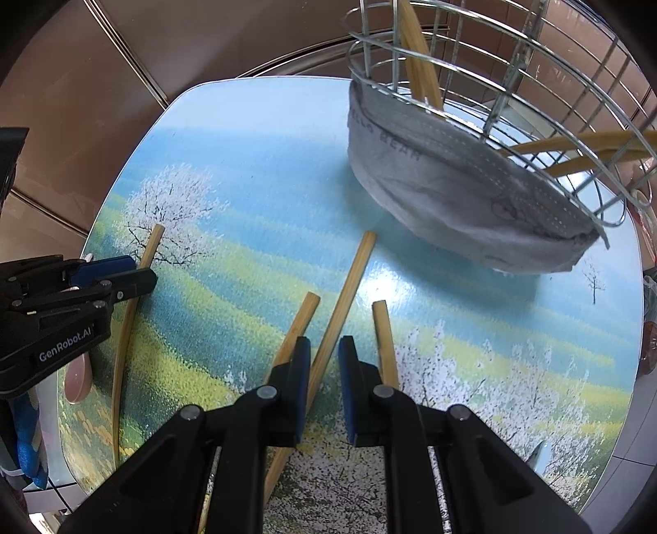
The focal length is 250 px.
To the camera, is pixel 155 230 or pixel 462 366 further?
pixel 155 230

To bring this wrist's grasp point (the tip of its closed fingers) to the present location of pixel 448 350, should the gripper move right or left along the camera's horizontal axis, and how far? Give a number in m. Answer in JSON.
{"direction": "right", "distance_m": 0.066}

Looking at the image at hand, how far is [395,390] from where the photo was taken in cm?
7.7

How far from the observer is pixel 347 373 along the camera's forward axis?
0.091m

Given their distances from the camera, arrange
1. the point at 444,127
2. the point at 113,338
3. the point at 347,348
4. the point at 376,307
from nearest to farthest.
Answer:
1. the point at 444,127
2. the point at 347,348
3. the point at 376,307
4. the point at 113,338

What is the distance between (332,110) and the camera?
175 millimetres

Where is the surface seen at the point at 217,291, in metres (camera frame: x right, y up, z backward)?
(-0.067, -0.009, -0.147)

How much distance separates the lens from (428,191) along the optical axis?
3.60 inches

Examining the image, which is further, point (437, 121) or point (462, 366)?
point (462, 366)

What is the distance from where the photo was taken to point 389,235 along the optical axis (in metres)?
0.141

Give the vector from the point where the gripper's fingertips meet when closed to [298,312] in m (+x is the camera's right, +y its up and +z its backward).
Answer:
(-0.016, 0.017, -0.006)

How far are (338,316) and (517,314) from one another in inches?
4.33

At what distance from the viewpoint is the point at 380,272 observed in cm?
13.7

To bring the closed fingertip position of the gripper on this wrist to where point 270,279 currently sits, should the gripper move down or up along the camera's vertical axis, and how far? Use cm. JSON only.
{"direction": "up", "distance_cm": 3.5}

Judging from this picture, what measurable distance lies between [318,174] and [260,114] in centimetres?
9.6

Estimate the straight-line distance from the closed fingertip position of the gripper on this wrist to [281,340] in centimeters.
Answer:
2.6

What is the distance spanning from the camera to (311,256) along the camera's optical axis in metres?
0.145

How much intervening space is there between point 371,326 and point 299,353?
0.044m

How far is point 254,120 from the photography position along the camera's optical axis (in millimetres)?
184

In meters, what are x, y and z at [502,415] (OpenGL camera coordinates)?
(0.105, -0.082, -0.104)

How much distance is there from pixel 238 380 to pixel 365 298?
0.087 m

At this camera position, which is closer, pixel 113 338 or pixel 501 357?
pixel 501 357

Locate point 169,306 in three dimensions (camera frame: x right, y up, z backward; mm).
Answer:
(-107, -20, -149)

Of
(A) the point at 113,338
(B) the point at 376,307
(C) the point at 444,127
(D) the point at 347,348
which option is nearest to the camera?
(C) the point at 444,127

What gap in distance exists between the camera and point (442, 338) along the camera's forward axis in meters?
0.123

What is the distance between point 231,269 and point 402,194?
0.108 meters

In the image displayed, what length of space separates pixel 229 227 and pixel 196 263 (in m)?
0.033
